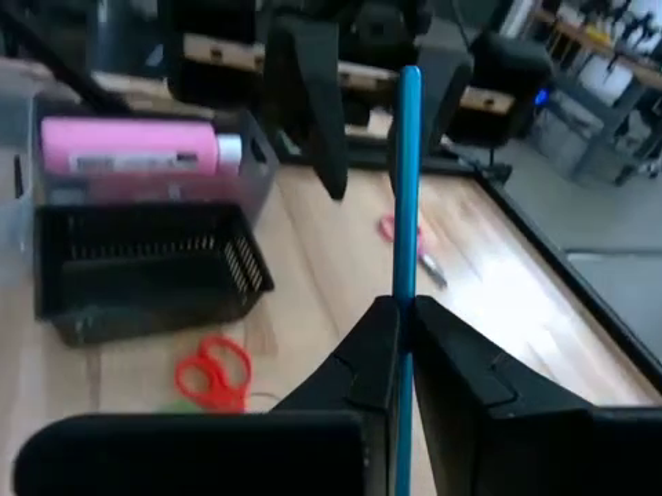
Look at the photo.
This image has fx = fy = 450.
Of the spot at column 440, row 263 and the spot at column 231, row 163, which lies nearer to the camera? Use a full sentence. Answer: For the spot at column 440, row 263 versus the spot at column 231, row 163, closer to the camera is the spot at column 231, row 163.
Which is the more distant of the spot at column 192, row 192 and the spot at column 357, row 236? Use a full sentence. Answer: Given the spot at column 192, row 192 and the spot at column 357, row 236, the farther one from the lens is the spot at column 357, row 236.
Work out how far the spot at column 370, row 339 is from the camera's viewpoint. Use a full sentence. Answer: The depth of the spot at column 370, row 339 is 80 mm.
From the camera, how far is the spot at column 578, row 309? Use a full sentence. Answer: The distance from the camera to the spot at column 578, row 309 is 540 mm.
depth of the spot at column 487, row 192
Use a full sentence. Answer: The camera sees the spot at column 487, row 192 at a depth of 702 mm.
